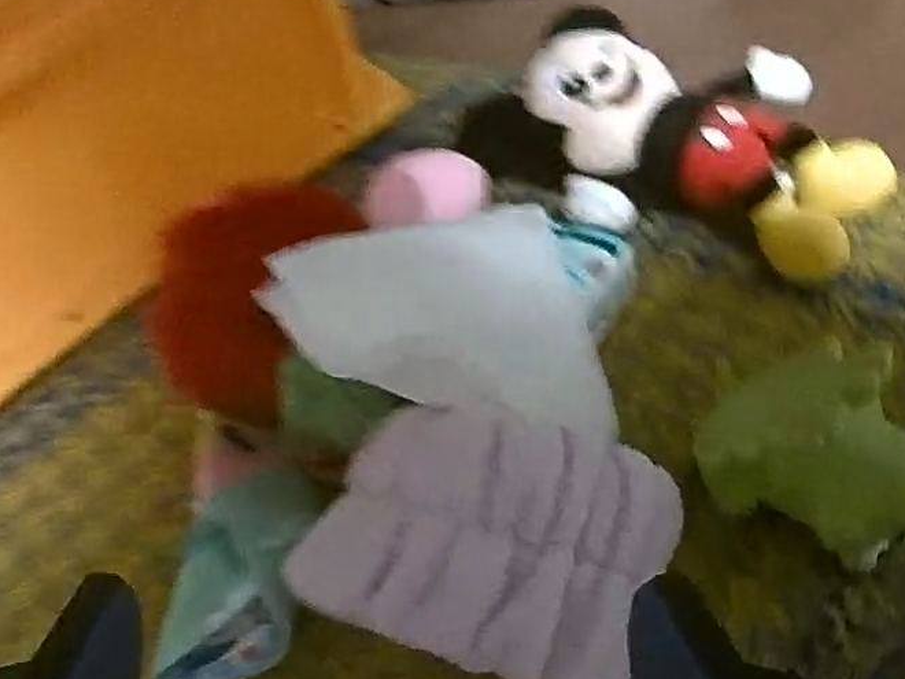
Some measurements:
Query: Does reaching the green plush at pixel 819,457 with the camera take a longer move than reaching the Mickey Mouse plush at pixel 668,121?
Result: no
Query: If this photo were flipped upside down, would the Mickey Mouse plush at pixel 668,121 appear below the green plush at pixel 819,457?
Result: yes
Query: Switching sharp focus from the green plush at pixel 819,457 to the Mickey Mouse plush at pixel 668,121, should the focus distance move nearer or farther?
Result: farther
